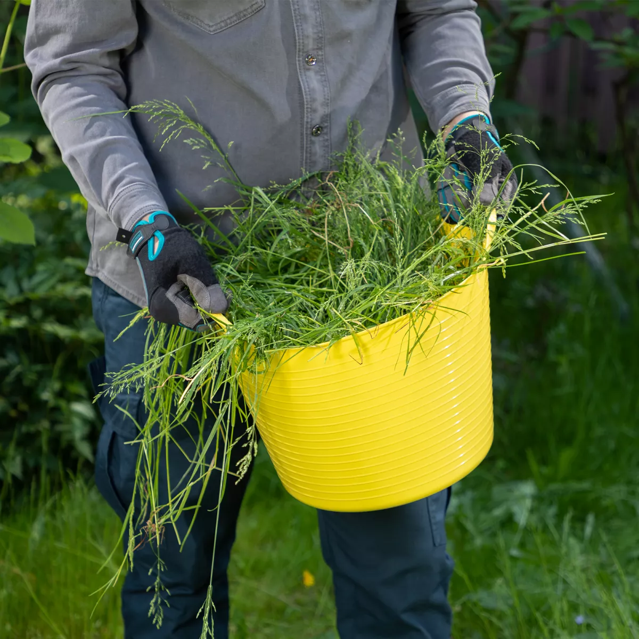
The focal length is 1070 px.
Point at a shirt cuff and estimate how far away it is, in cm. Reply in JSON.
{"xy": [457, 104], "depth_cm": 154.0}
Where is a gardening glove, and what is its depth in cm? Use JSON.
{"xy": [173, 272], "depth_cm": 135.4}
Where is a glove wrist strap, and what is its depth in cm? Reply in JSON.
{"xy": [144, 232], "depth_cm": 136.9}
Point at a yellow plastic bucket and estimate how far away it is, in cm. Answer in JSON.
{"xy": [382, 408], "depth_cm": 130.0}
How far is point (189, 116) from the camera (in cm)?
151.4
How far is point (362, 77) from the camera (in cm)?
155.0
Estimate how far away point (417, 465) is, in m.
1.340
